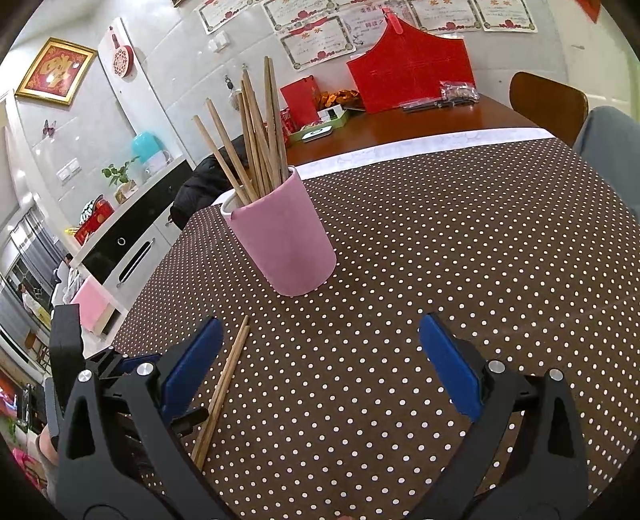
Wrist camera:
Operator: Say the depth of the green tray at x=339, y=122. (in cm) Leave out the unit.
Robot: 72.1
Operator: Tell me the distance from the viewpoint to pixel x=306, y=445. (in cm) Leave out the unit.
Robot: 13.2
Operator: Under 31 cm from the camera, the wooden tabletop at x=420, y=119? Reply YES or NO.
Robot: NO.
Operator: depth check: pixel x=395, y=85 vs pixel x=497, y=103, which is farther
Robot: pixel x=395, y=85
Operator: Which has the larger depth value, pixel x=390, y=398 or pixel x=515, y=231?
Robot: pixel x=515, y=231
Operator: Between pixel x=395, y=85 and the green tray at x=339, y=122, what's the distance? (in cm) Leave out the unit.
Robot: 23.0
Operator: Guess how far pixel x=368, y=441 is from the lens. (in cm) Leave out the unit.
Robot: 12.1
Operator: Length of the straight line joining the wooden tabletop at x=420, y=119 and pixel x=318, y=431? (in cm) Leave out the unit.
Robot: 65.0
